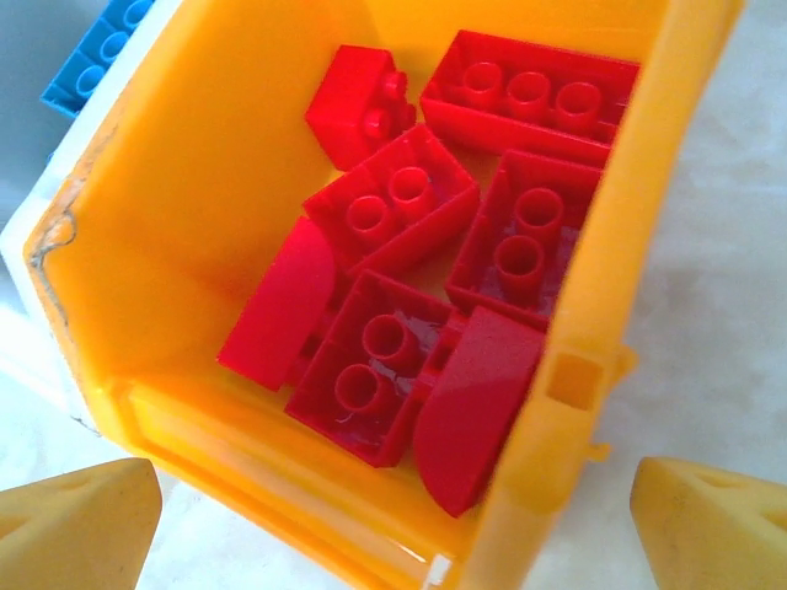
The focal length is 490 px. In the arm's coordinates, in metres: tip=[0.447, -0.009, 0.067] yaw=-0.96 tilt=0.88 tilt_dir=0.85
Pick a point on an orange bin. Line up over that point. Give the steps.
Orange bin: at (170, 218)
Spot straight below the gripper: (421, 485)
Gap right in the image: about -0.060 m
Gap up in the image: about 0.066 m
Image right, in the arm's axes = (cos(yaw), sin(yaw)) = (cos(-0.96), sin(-0.96)) = (0.574, -0.819)
Image up, in the arm's axes = (-sin(yaw), cos(yaw)) = (0.819, 0.574)
Move = gap right * image right + gap up * image up = -0.060 * (0.574, -0.819) + 0.066 * (0.819, 0.574) = (0.020, 0.087) m
Target = tip + move = (0.447, -0.009) + (0.020, 0.087) = (0.467, 0.078) m
Distance to move = sqrt(0.020^2 + 0.087^2) = 0.089 m
Lined up already (within 0.02 m)? 0.089 >= 0.02, so no
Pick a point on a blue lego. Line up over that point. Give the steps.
Blue lego: at (83, 70)
Spot straight below the gripper: (421, 485)
Gap right in the image: about -0.127 m
Gap up in the image: about 0.153 m
Image right, in the arm's axes = (cos(yaw), sin(yaw)) = (cos(-0.96), sin(-0.96)) = (0.574, -0.819)
Image up, in the arm's axes = (-sin(yaw), cos(yaw)) = (0.819, 0.574)
Move = gap right * image right + gap up * image up = -0.127 * (0.574, -0.819) + 0.153 * (0.819, 0.574) = (0.052, 0.192) m
Target = tip + move = (0.447, -0.009) + (0.052, 0.192) = (0.499, 0.183) m
Distance to move = sqrt(0.052^2 + 0.192^2) = 0.199 m
Lined up already (within 0.02 m)? 0.199 >= 0.02, so no
